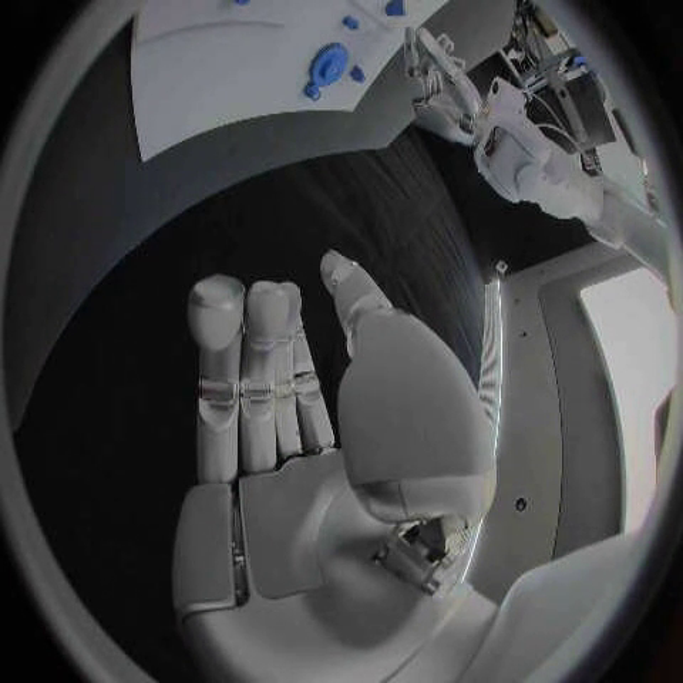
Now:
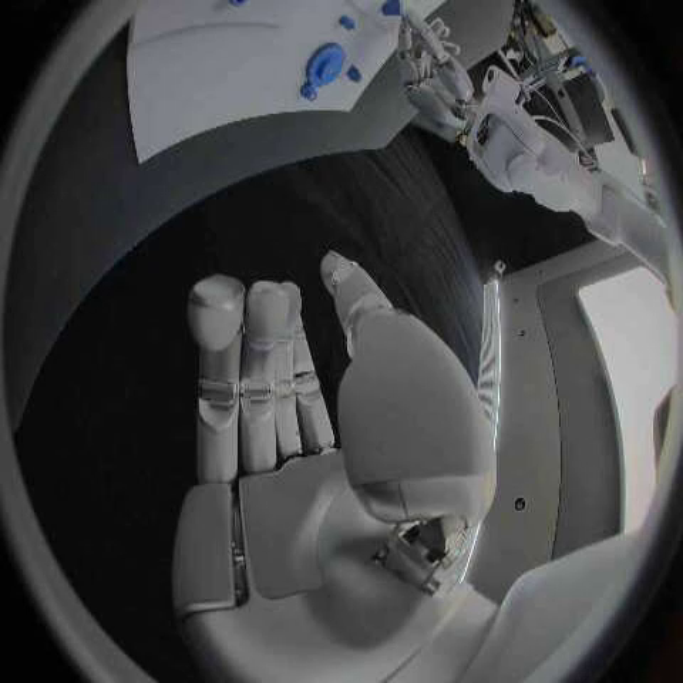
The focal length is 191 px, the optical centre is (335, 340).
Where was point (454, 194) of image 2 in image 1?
[455, 193]
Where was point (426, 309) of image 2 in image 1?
[426, 309]
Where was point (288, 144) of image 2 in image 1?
[290, 144]
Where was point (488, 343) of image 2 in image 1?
[490, 343]
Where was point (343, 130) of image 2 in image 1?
[345, 129]
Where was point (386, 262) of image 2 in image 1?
[387, 262]
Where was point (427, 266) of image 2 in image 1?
[428, 266]
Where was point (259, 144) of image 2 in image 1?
[261, 144]
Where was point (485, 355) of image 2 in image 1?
[487, 355]
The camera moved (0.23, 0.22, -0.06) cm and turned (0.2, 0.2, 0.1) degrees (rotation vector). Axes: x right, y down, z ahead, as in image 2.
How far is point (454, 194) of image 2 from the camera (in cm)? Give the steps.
Same point in image 1: (455, 193)
Lens distortion: too large to triangulate
Depth by eye ≈ 198.1 cm
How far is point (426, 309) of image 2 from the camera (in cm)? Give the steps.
Same point in image 1: (426, 309)
Lens distortion: too large to triangulate
Depth by eye ≈ 112.8 cm
